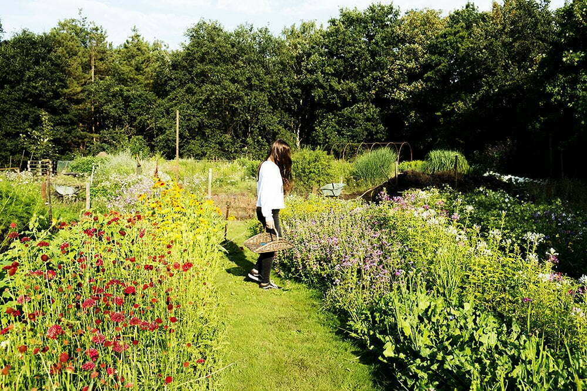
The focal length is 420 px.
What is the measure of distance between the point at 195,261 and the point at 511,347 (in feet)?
7.59

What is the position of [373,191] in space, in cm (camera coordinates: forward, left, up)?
(1064, -202, 10)

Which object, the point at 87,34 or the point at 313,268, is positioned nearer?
the point at 313,268

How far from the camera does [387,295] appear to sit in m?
3.41

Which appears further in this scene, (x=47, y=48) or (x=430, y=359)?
(x=47, y=48)

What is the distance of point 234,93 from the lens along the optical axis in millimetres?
28344

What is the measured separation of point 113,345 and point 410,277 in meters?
2.53

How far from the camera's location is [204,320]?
323 centimetres

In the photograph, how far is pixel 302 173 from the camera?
1322cm

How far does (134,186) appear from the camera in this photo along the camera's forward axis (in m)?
7.00

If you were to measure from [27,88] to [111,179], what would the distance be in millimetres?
22533

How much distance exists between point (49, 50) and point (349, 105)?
20.8 m

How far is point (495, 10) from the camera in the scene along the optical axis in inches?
950

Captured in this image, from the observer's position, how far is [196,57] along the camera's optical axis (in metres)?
29.4

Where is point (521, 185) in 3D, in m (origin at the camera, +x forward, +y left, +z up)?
(9.25, -5.03, 0.22)

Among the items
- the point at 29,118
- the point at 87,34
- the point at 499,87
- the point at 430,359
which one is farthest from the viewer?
the point at 87,34

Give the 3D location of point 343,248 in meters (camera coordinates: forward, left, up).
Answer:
(4.61, -0.55, -0.58)

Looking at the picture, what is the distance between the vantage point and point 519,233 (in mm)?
4629

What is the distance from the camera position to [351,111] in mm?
26031

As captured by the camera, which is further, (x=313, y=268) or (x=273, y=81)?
(x=273, y=81)

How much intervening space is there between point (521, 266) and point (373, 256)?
1.35m

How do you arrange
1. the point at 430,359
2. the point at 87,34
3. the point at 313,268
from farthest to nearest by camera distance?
the point at 87,34 > the point at 313,268 > the point at 430,359

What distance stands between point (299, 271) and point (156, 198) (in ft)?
6.59
